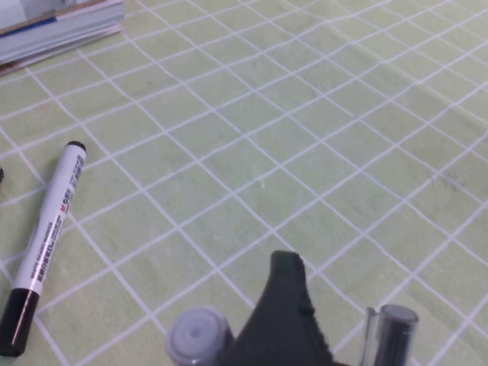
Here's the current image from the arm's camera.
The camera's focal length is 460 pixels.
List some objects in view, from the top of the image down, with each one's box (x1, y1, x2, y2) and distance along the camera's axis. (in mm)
1. stack of books: [0, 0, 124, 75], 366 mm
2. white black marker: [0, 141, 86, 357], 231 mm

